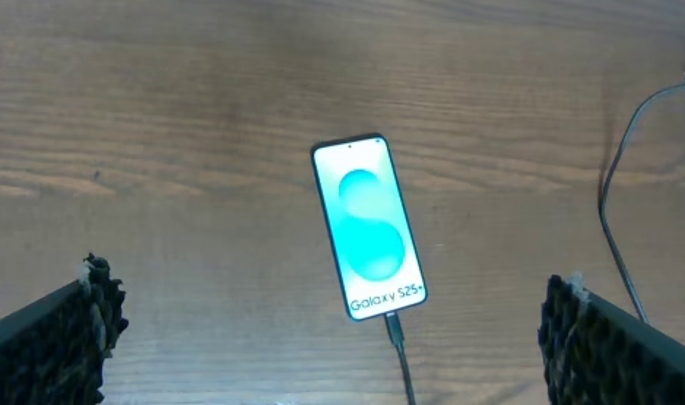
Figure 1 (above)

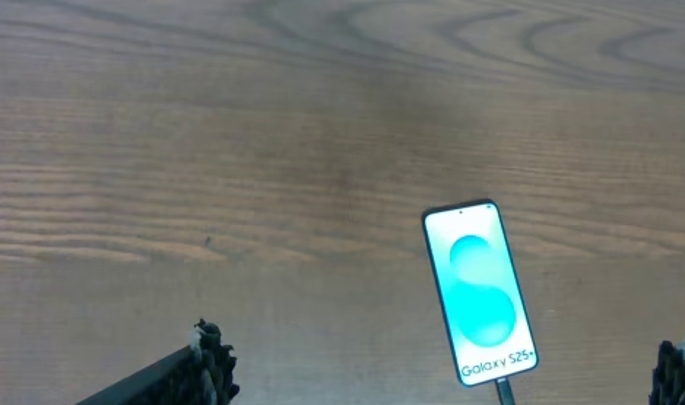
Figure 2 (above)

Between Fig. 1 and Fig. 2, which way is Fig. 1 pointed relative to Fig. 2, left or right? Right.
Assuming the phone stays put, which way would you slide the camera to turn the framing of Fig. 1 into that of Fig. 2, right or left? Left.
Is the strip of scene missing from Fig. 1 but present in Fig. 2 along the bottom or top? Top.
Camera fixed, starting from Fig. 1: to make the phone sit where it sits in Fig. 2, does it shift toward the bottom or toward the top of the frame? Toward the bottom.
